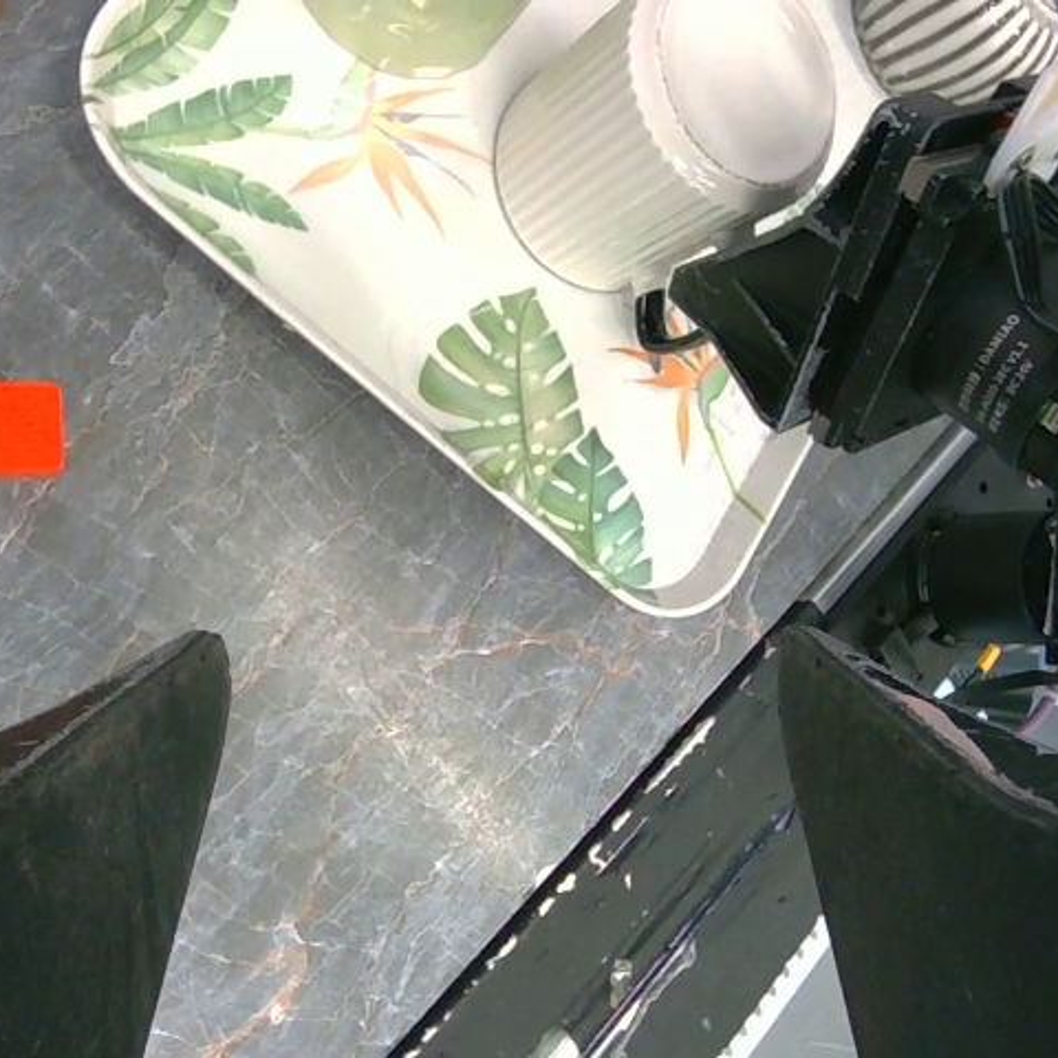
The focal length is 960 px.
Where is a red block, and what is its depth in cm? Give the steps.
Pixel: (14, 426)
Edges: (15, 382), (15, 479)
Size in pixels = 479 − 382 = 97 px
Physical size ≈ 2.8 cm
Distance = focal length × physical size / size in pixels = 960 × 2.8 / 97 = 27.7 cm
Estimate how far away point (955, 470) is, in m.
0.488
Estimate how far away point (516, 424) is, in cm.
36.8
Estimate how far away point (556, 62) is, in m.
0.337
